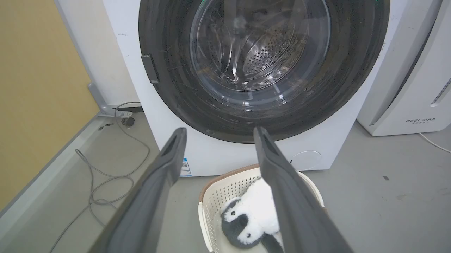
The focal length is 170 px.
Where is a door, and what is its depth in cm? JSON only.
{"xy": [176, 98], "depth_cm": 42.0}
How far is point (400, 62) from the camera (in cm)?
60.8
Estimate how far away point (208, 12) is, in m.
0.35
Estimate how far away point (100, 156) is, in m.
0.85
